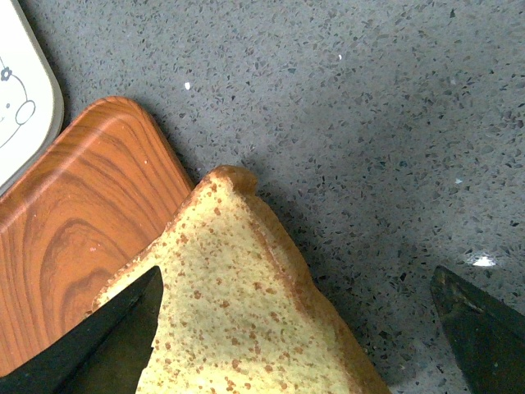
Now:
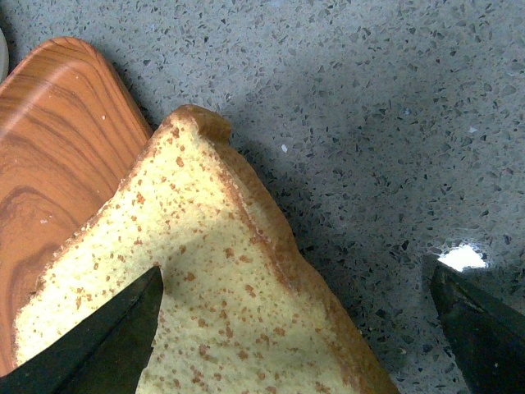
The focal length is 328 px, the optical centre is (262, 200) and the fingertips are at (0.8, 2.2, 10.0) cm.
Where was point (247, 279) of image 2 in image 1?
[272, 307]
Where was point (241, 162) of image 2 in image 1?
[266, 211]
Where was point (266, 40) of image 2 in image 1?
[284, 100]
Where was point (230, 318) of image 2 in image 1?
[258, 338]
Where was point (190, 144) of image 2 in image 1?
[226, 198]
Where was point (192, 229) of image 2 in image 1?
[227, 265]
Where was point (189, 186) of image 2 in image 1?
[224, 231]
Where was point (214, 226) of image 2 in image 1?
[245, 264]
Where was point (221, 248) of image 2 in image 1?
[251, 281]
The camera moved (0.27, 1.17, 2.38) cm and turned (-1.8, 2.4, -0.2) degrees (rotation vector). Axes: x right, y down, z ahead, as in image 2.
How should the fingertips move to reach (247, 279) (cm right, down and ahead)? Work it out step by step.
Same point in image 1: (272, 307)
Lens distortion: small
With the camera's turn undone = (272, 307) rotated by (1.8, -2.4, 0.2) degrees = (258, 296)
Shift in y = 296 - 279 = 17 px
Pixels from centre = 296 - 200 = 96 px
Depth = (focal length * move down - pixels from centre * move ahead) / shift = (328 * 1.17 - 96 * 2.38) / 17 = (383.76 - 228.48) / 17 = 155.28 / 17 = 9.1 cm
Right of the camera = (x - centre x) * depth / focal length = (247 - 262) * 9.1 / 328 = -0.4 cm
Down from the camera = (y - centre y) * depth / focal length = (279 - 200) * 9.1 / 328 = 2.2 cm
From the fingertips = (right, down, depth) - fingertips = (-0.4, 2.2, 9.1) - (0.8, 2.2, 10.0) = (-1.2, 0.0, -0.9) cm
Between the fingers? yes
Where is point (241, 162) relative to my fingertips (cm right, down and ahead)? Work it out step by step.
Same point in image 1: (266, 211)
Lens distortion: small
With the camera's turn undone = (266, 211) rotated by (1.8, -2.4, 0.2) degrees = (252, 201)
Shift in y = 201 - 162 = 39 px
Pixels from centre = 201 - 200 = 1 px
Depth = (focal length * move down - pixels from centre * move ahead) / shift = (328 * 1.17 - 1 * 2.38) / 39 = (383.76 - 2.38) / 39 = 381.38 / 39 = 9.8 cm
Right of the camera = (x - centre x) * depth / focal length = (241 - 262) * 9.8 / 328 = -0.6 cm
Down from the camera = (y - centre y) * depth / focal length = (162 - 200) * 9.8 / 328 = -1.1 cm
From the fingertips = (right, down, depth) - fingertips = (-0.6, -1.1, 9.8) - (0.8, 2.2, 10.0) = (-1.4, -3.3, -0.2) cm
Between the fingers? no
